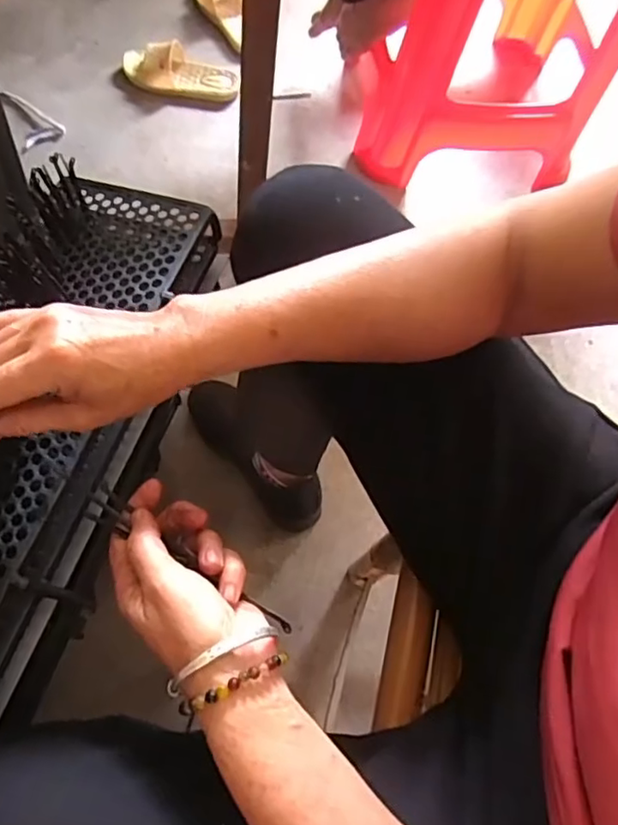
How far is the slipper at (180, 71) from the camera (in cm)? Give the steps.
Opposite edges: (122, 60), (239, 78)
Actual size parallel to the image plane ≈ 22.7 cm
Size in the image = √((239 − 122)² + (78 − 60)²) = 118 px
Focal length ≈ 580 px
Distance from the camera = focal length × actual size ÷ size in the image = 580 × 22.7 ÷ 118 = 111.6 cm
